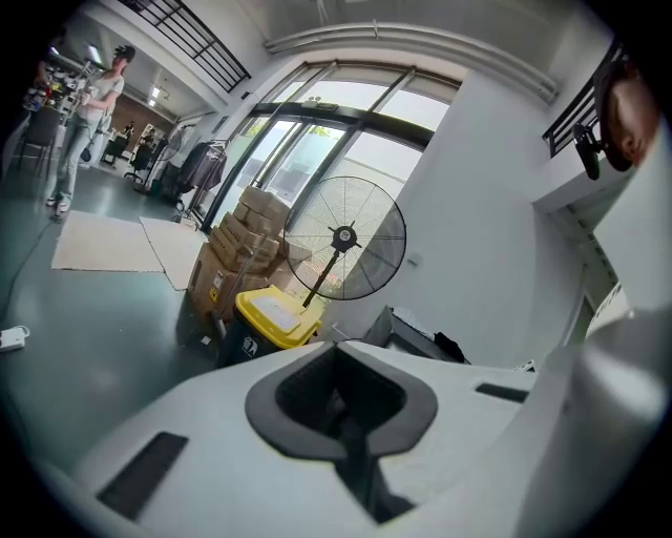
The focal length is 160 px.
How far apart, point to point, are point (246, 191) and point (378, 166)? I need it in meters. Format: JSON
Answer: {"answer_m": 1.484}
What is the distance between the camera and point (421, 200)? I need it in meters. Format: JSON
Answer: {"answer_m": 1.172}
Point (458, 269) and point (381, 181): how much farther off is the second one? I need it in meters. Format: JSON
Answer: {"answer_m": 0.596}
